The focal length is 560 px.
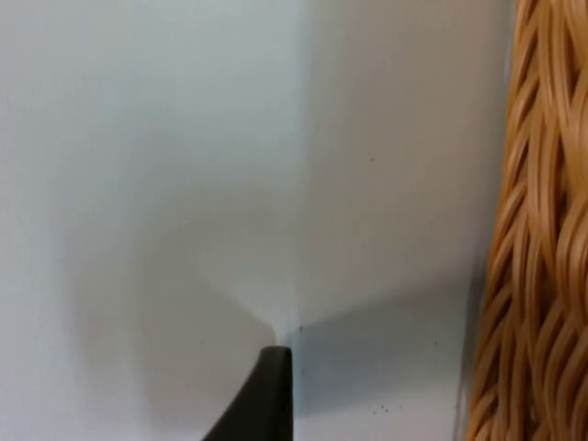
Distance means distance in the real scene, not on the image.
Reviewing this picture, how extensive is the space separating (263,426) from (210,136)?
6.1 centimetres

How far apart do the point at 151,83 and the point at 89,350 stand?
2.06 inches

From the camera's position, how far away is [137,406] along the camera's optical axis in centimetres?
11.6

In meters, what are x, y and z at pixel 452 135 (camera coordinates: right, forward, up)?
(0.034, 0.124, 0.021)

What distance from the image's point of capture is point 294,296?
122 mm

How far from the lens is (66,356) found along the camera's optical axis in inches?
4.28

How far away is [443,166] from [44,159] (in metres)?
0.080

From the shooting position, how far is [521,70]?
11.9 cm

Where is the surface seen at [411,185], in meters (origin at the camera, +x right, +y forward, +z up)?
(0.025, 0.123, 0.010)

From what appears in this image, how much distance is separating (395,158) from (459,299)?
38mm

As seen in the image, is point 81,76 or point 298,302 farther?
point 298,302

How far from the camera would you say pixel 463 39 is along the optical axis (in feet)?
0.402

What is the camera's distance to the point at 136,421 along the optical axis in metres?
0.117

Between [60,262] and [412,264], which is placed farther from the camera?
[412,264]

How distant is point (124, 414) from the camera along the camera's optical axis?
0.116 meters

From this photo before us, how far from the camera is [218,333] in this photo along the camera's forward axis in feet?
0.392

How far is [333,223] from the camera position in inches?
4.76

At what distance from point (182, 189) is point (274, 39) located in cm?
3.4

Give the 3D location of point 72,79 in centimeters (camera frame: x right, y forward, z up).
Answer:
(-3.9, 9.8, 2.6)

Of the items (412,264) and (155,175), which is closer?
(155,175)

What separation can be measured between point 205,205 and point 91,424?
0.049 meters
